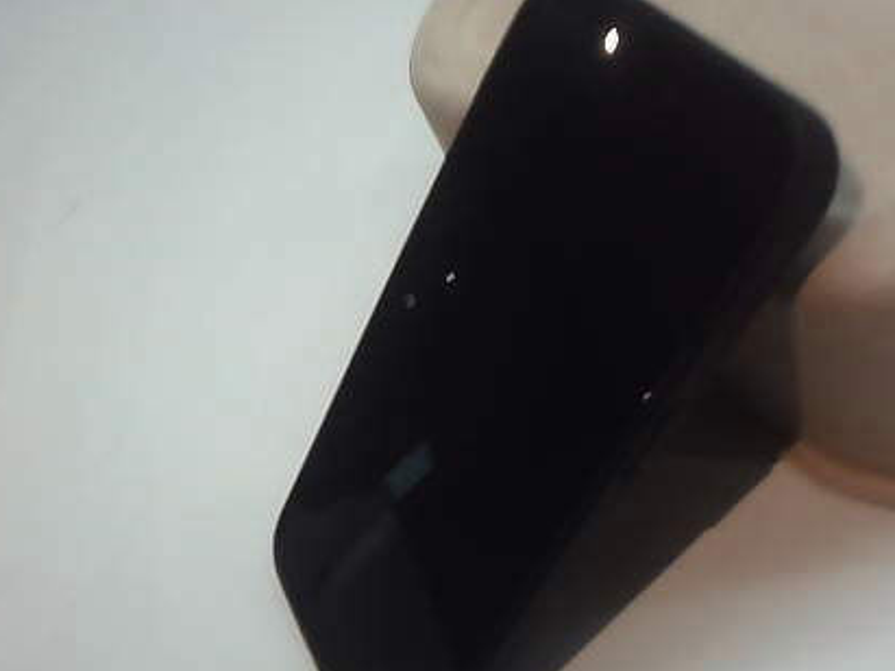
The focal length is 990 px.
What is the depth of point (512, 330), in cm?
19.1
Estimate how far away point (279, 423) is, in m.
0.296
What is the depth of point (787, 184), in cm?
15.1
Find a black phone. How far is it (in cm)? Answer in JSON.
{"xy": [523, 428], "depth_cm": 18.9}
